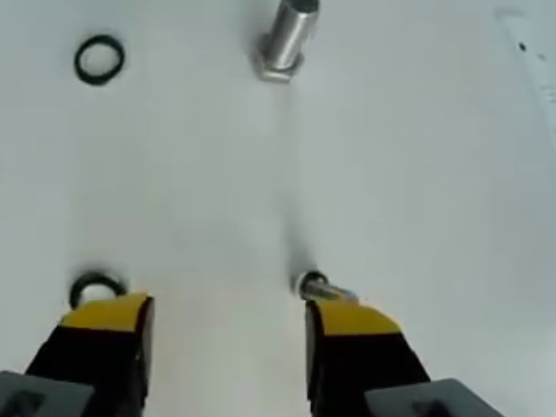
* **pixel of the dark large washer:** 100,59
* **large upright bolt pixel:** 287,35
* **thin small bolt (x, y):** 320,285
